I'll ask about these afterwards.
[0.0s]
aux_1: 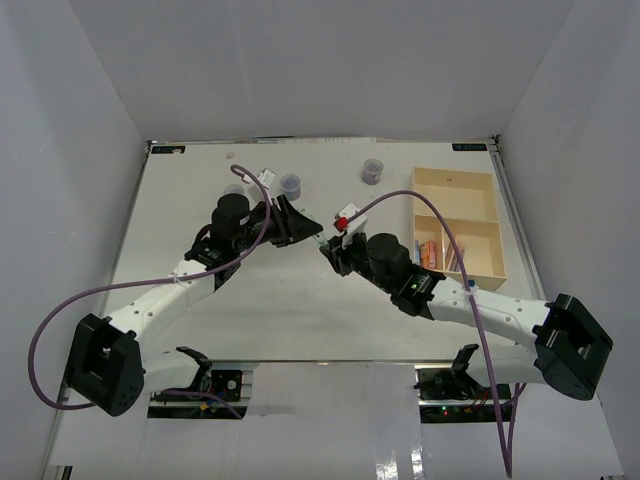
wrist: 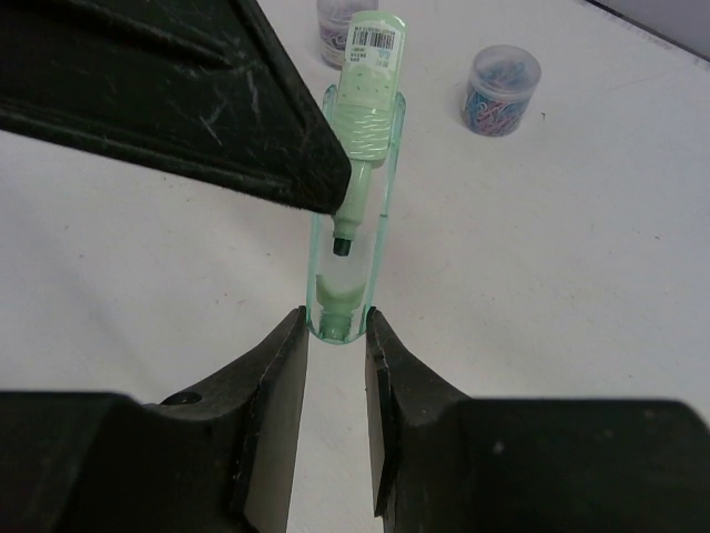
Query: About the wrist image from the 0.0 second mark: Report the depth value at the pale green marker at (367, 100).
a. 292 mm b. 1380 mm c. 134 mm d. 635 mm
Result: c.
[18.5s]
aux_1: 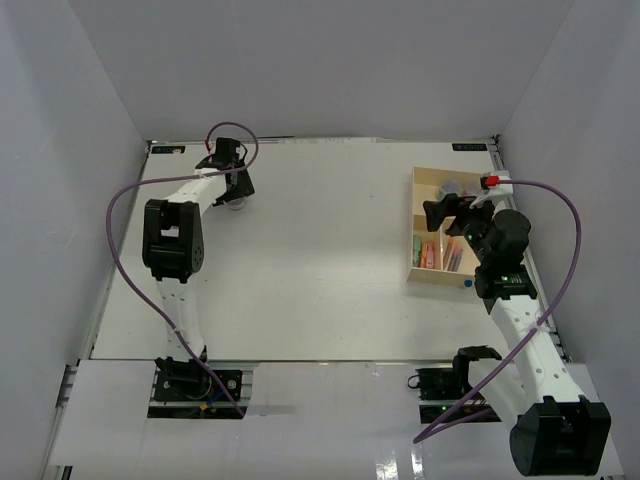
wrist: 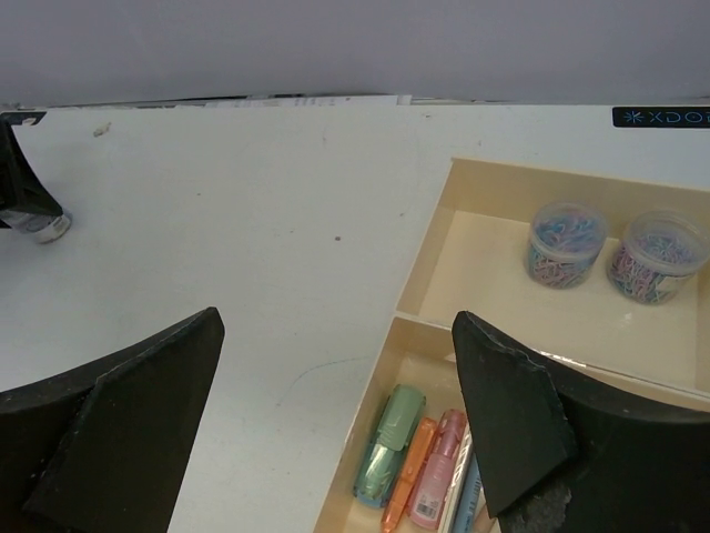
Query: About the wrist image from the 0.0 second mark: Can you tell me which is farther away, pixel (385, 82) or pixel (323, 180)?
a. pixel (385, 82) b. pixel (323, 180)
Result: a.
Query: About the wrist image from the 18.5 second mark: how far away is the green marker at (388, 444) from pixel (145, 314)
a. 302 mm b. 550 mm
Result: a.
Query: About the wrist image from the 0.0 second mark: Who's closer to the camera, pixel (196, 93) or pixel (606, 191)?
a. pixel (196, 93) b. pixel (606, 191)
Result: a.
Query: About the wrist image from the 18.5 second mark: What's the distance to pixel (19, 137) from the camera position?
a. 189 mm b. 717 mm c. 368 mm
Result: b.
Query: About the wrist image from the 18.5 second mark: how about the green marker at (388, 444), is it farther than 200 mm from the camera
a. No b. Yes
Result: b.
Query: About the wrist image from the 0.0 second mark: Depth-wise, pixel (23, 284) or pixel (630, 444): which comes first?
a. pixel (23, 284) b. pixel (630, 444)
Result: b.
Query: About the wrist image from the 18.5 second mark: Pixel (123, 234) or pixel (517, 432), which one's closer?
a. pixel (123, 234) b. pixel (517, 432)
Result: b.
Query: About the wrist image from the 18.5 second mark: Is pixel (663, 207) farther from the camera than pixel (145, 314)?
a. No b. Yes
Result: a.
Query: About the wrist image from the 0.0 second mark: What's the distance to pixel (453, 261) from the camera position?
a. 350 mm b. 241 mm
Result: a.
